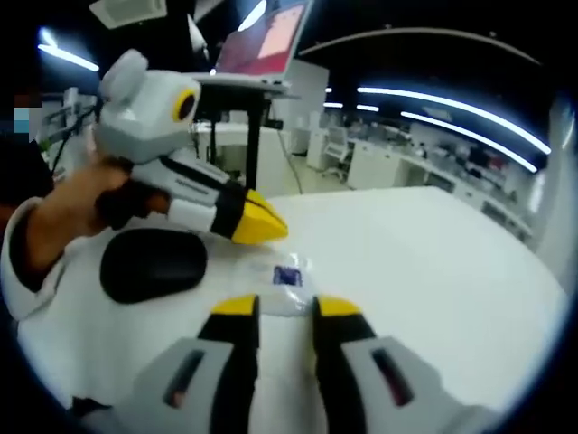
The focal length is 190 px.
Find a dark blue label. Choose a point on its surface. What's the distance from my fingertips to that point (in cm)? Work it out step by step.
Where the fingertips would meet: at (303, 291), depth: about 12.8 cm
Dark blue label: at (287, 277), depth: about 15.6 cm
Forward = object depth - fingertip depth = 15.6 - 12.8 = 2.8 cm
Right of the fingertips: about -1.1 cm
Down from the fingertips: about -0.2 cm
Total distance = sqrt(forward^2 + right^2 + down^2) = sqrt(2.8^2 + (-1.1)^2 + (-0.2)^2) = 3.0 cm
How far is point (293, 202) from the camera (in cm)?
29.3
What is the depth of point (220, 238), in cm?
19.1
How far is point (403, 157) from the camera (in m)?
1.96
